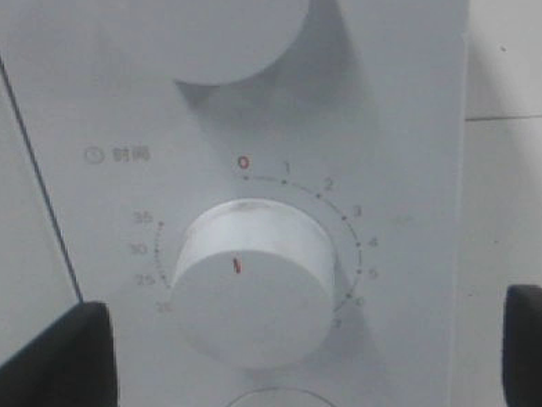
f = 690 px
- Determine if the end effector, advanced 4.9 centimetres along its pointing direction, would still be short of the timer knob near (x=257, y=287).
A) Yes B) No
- B
